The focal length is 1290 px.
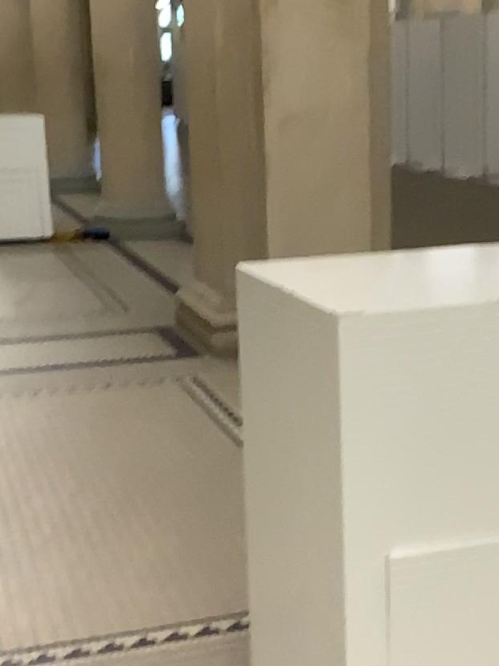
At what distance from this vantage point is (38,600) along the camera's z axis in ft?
11.3

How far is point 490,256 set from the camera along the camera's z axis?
7.36 feet

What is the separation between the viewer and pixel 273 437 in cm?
236

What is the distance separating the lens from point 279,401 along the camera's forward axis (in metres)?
2.34

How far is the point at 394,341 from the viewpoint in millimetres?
2081

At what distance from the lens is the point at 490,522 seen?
7.22 feet

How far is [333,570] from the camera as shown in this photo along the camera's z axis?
2201mm

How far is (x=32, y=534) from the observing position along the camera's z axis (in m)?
3.91
